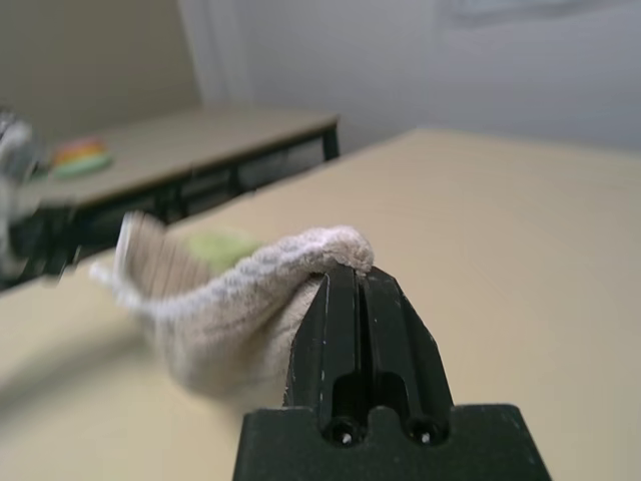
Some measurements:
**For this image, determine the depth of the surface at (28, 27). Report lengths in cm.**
approximately 167.0 centimetres

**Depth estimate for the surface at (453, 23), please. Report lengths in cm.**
approximately 118.7 centimetres

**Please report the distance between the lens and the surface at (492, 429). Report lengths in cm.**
approximately 6.3 centimetres

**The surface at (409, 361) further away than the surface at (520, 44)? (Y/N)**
N

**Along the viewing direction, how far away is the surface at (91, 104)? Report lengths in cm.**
approximately 189.4 centimetres

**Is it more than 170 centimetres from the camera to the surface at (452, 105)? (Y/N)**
N

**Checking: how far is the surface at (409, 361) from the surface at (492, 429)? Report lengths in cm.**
approximately 2.0 centimetres

